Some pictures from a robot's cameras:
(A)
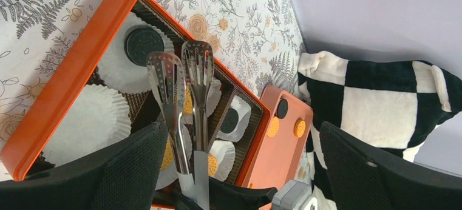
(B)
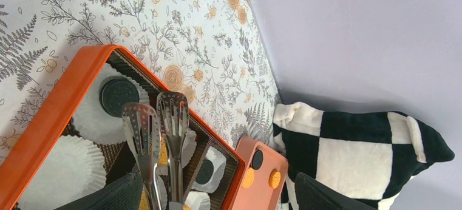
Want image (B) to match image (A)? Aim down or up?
down

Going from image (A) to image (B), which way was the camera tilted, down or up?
up

